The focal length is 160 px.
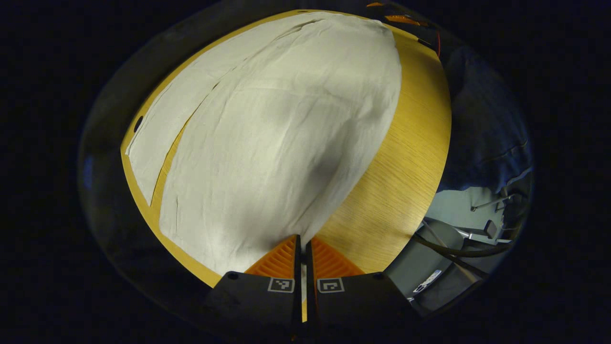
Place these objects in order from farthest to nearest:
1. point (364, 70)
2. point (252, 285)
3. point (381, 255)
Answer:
point (364, 70) → point (381, 255) → point (252, 285)

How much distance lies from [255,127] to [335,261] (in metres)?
0.15

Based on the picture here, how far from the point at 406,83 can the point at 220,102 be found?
0.782 ft

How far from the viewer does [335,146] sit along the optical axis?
131mm

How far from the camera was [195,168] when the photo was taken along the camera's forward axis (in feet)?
0.47

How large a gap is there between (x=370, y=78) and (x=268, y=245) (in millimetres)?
238

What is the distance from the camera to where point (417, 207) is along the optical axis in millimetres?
117

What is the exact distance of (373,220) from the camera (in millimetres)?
122

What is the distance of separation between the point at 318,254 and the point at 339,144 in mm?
106

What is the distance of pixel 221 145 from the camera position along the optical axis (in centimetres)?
14.2

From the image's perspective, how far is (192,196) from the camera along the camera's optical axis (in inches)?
5.49

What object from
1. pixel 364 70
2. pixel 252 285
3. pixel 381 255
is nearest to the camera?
pixel 252 285

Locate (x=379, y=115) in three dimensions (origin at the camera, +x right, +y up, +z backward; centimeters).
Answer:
(7.3, 6.7, -12.9)

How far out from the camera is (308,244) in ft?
0.40

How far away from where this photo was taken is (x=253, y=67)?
156mm

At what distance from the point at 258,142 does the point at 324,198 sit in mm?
86

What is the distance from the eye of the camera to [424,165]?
12.0cm

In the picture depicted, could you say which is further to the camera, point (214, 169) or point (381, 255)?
point (214, 169)

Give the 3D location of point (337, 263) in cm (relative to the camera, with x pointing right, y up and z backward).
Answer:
(2.2, -6.9, -8.7)

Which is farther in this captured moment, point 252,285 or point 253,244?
point 253,244

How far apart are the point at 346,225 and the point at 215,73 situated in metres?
0.31

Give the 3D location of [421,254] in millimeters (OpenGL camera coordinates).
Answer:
(447, -350, -382)
